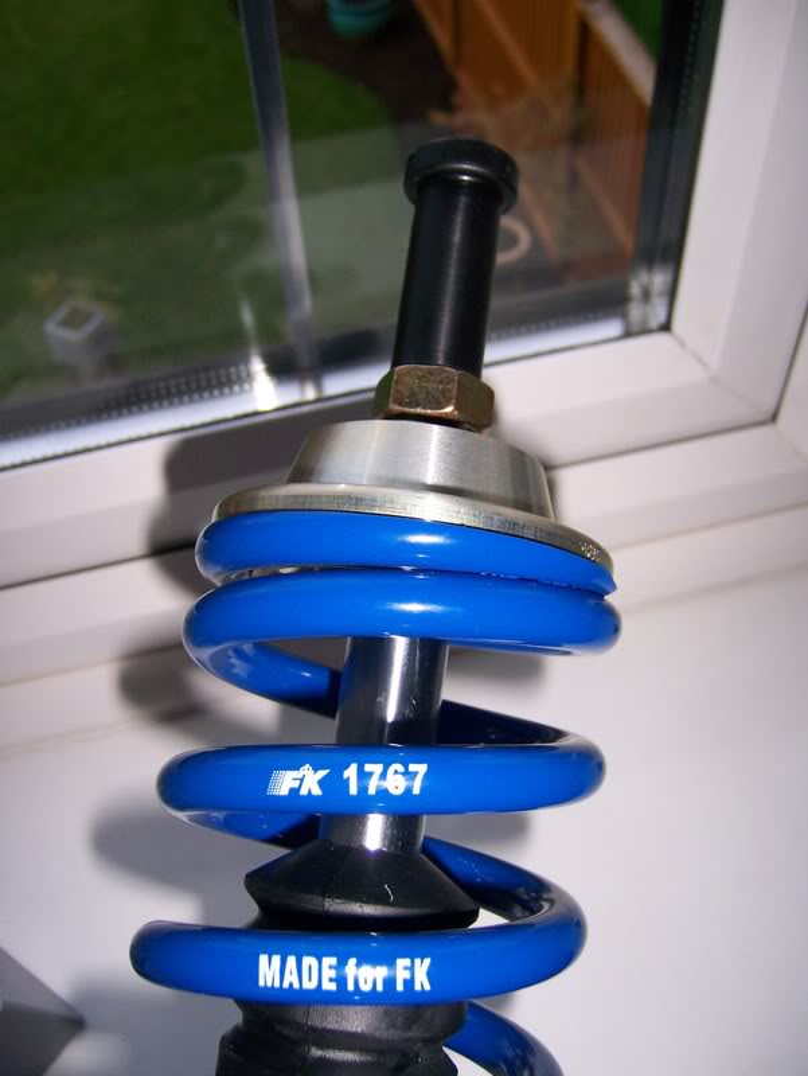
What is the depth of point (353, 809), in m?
0.186
